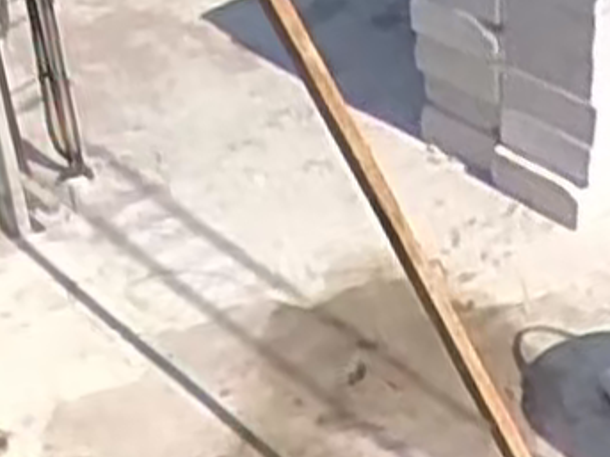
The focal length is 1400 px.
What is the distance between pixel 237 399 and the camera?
1.965 metres

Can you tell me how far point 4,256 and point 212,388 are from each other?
0.421 metres

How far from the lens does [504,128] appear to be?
7.227 ft

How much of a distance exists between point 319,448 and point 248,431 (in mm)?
118

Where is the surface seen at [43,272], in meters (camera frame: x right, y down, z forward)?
(-0.398, 0.068, 2.124)

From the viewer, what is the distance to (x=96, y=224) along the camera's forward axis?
7.229 ft

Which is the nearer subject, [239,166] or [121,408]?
[121,408]

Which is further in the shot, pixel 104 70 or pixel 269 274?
pixel 104 70

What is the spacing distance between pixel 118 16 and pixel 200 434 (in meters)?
1.040

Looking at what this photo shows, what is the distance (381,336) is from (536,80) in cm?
47.4

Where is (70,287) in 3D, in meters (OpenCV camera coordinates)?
(-0.352, 0.088, 2.094)

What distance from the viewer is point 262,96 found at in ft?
8.301

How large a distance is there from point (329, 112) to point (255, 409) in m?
0.655

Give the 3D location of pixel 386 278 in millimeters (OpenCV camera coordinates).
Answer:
(123, 75, 2104)

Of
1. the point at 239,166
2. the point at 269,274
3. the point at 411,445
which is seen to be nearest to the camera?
the point at 411,445

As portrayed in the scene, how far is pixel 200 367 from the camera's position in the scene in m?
2.017

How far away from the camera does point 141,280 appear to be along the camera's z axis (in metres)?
2.121

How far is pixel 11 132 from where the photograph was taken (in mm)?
2137

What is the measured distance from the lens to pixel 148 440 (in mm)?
1900

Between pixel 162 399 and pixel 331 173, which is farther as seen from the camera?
pixel 331 173

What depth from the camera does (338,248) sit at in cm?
216.4

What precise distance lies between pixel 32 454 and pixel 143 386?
8.22 inches

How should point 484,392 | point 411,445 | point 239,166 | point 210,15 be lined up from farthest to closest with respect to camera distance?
point 210,15 > point 239,166 > point 411,445 > point 484,392
